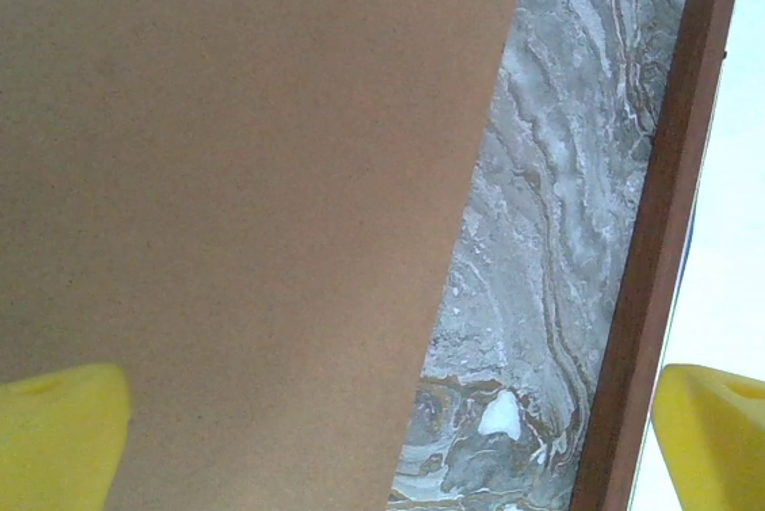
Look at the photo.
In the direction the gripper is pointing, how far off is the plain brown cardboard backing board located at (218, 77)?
About 78 millimetres.
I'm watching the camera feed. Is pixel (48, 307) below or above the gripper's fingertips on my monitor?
Above.
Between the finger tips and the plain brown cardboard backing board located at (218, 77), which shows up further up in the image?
The plain brown cardboard backing board located at (218, 77).
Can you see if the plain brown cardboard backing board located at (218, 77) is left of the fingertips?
yes
